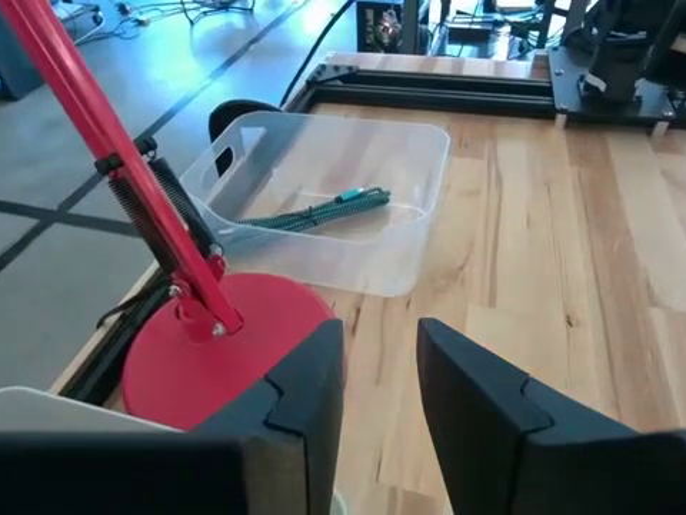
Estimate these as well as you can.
How far away does the surface at (x=549, y=336) sit from the point where this was shot?
Answer:
332 millimetres.
Looking at this photo, is the surface at (x=659, y=229) or the surface at (x=578, y=478) farther from where the picture was taken?
Answer:
The surface at (x=659, y=229).
Depth order question: does the surface at (x=389, y=168) come after the surface at (x=526, y=249) going away from the camera? (Y/N)
Answer:
Y.
What is the Euclidean distance between the surface at (x=526, y=249) and the surface at (x=578, y=478)?
Answer:
380 millimetres.
